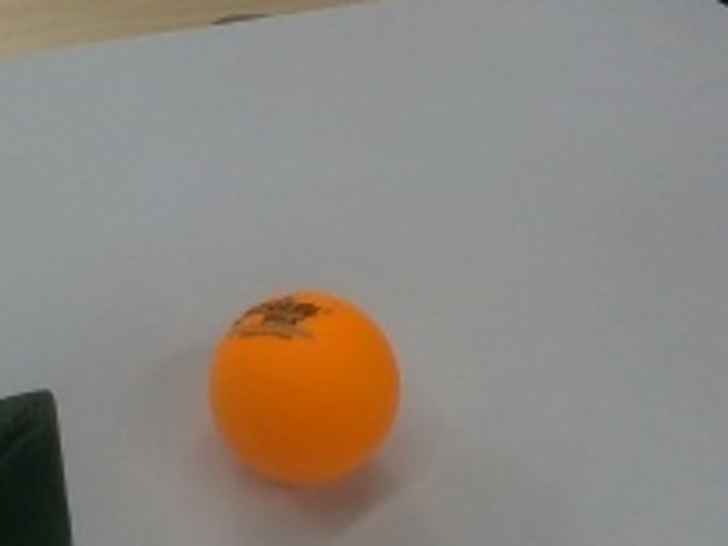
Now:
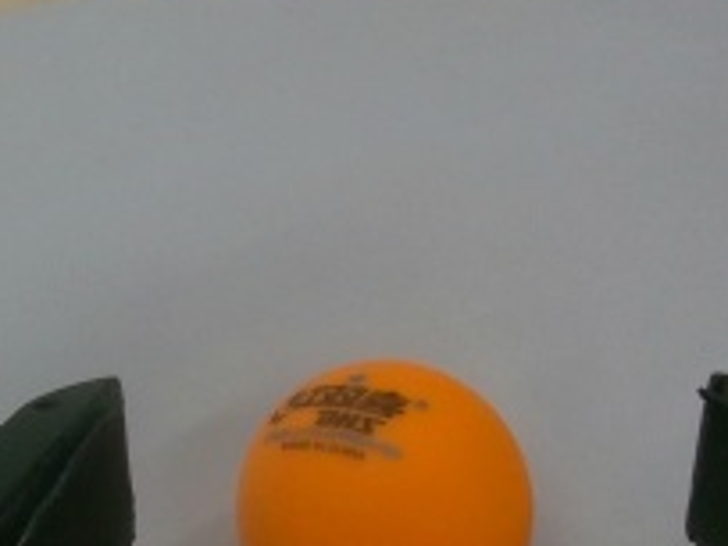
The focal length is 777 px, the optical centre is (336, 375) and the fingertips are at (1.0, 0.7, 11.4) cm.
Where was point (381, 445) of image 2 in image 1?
[301, 331]
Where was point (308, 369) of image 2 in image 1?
[261, 298]
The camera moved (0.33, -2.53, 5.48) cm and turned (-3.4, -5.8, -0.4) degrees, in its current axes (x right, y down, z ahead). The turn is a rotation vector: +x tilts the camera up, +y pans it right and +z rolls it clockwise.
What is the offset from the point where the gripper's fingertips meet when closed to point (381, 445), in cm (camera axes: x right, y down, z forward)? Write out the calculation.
In image 1: (301, 331)
Lens distortion: small
Corrected for the turn = (301, 331) rotated by (3.4, 5.8, 0.4) degrees = (380, 284)
Disparity in y = 284 - 445 = -161 px
Pixels from centre = 284 - 375 = -91 px
Depth = (focal length * move down - pixels from centre * move ahead) / disparity = (777 * (-2.53) - (-91) * 5.48) / (-161) = (-1965.81 - (-498.68)) / (-161) = -1467.13 / (-161) = 9.1 cm
Right of the camera = (x - centre x) * depth / focal length = (381 - 336) * 9.1 / 777 = 0.5 cm
Down from the camera = (y - centre y) * depth / focal length = (445 - 375) * 9.1 / 777 = 0.8 cm
Offset = (right, down, depth) - fingertips = (0.5, 0.8, 9.1) - (1.0, 0.7, 11.4) = (-0.5, 0.1, -2.3) cm
Between the fingers? yes
